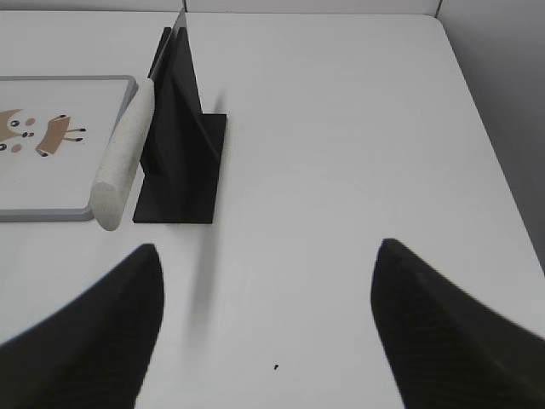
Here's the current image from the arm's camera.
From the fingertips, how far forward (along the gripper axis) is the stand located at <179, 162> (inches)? Roughly 10.6 in.
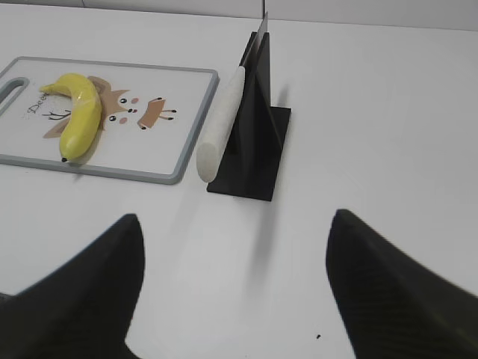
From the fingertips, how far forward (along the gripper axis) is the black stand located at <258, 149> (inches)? Roughly 12.2 in.
